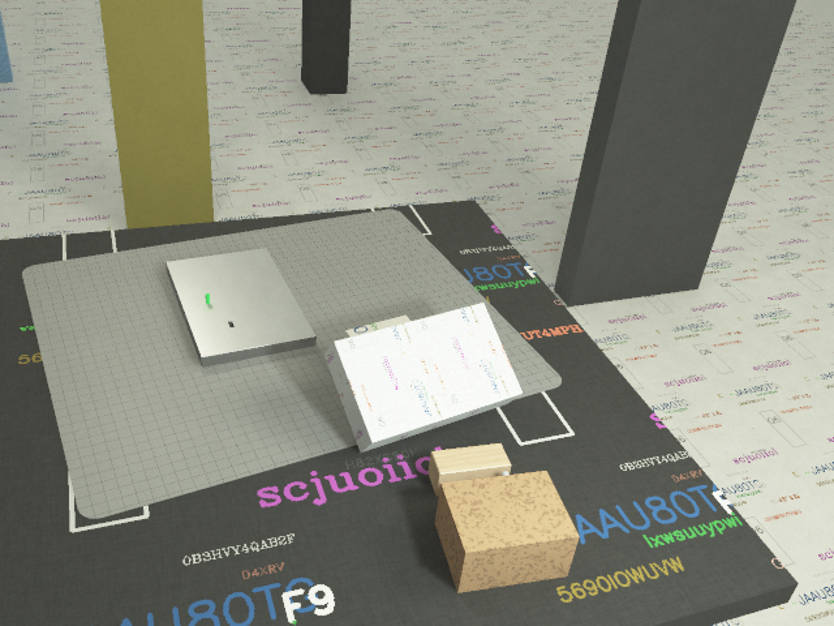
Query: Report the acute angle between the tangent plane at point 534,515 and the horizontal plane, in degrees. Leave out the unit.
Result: 0
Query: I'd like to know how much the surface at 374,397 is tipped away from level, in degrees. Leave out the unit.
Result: 33
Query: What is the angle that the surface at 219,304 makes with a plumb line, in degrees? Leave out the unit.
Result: 90
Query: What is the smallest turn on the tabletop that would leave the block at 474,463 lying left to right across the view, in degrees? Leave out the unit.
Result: 15
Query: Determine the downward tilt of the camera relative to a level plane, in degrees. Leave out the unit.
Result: 35
